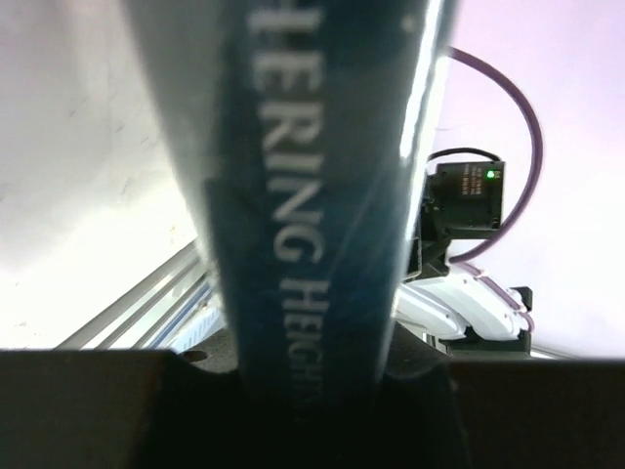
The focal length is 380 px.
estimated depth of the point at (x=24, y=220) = 17 centimetres
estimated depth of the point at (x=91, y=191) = 21 centimetres
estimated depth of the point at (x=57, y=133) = 18 centimetres
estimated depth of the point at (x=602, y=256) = 73 centimetres
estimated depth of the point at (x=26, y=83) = 16 centimetres
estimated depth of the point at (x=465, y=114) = 68 centimetres
